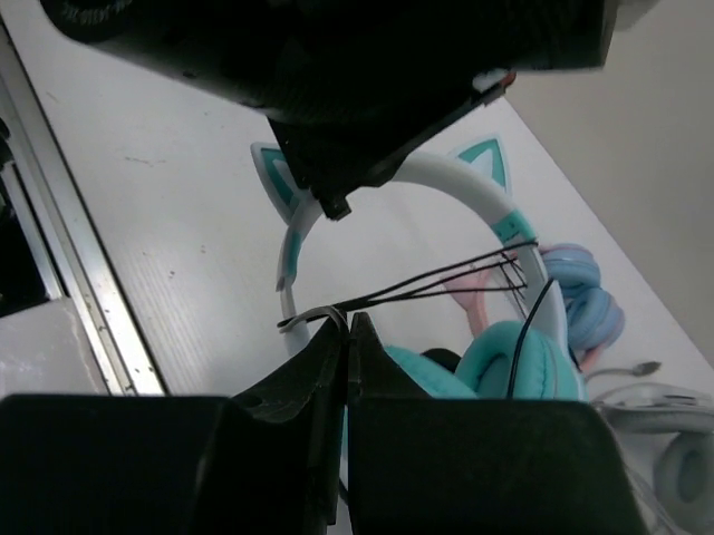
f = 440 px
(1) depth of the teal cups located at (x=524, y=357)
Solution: 9.7 in
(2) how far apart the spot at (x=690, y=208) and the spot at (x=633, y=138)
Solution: 5.1 in
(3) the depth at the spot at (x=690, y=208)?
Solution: 24.5 in
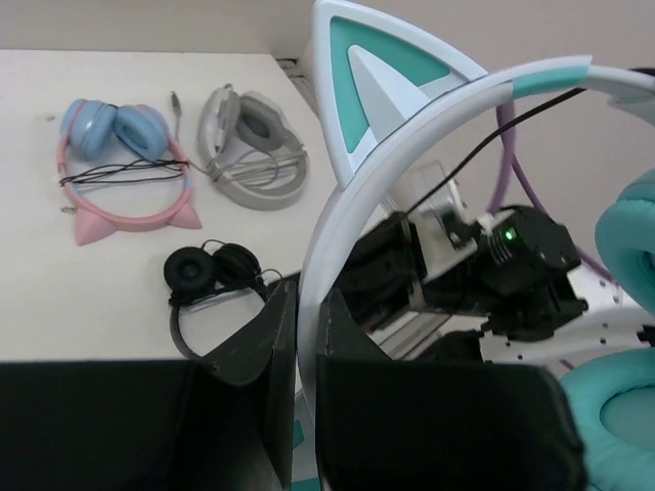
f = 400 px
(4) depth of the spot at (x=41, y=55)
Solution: 25.3 in
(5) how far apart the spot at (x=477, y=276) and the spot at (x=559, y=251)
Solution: 2.5 in
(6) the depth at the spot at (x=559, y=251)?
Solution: 12.0 in
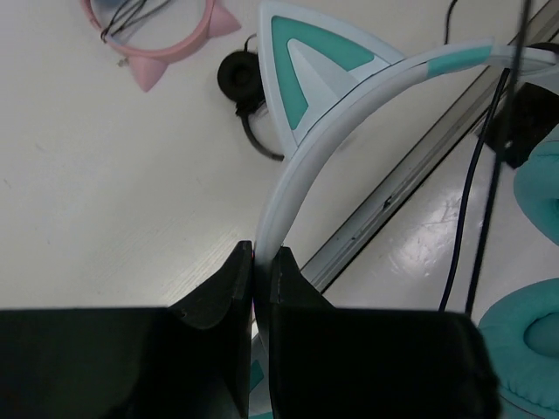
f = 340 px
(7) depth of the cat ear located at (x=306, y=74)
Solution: 4.7 in
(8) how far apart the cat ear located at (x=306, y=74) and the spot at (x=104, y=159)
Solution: 17.1 in
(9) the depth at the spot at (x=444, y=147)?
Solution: 19.1 in
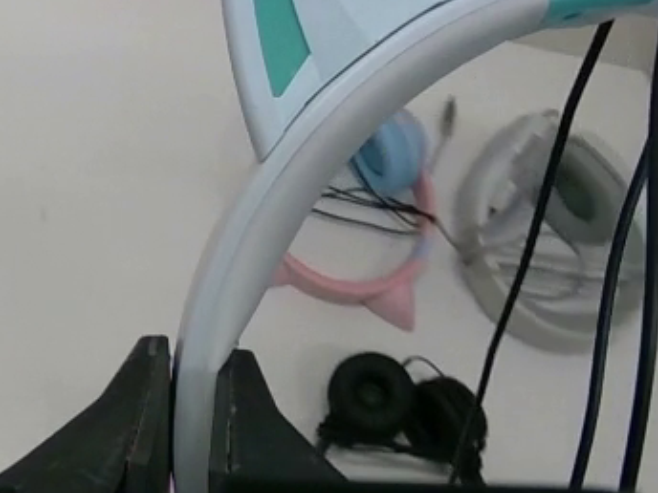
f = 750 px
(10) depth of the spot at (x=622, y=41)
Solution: 38.0 in
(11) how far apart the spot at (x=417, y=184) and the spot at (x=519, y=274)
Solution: 4.8 in
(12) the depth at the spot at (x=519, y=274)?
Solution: 27.0 in
